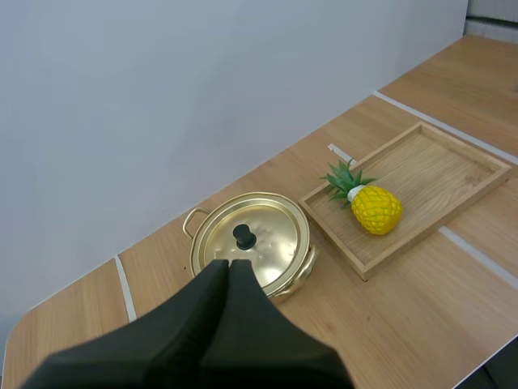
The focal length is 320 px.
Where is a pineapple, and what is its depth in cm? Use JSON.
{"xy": [374, 207], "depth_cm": 41.4}
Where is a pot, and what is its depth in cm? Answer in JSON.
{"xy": [252, 238], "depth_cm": 42.0}
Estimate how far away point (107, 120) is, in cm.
44.0
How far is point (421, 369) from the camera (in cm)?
34.1
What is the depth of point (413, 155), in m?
0.52
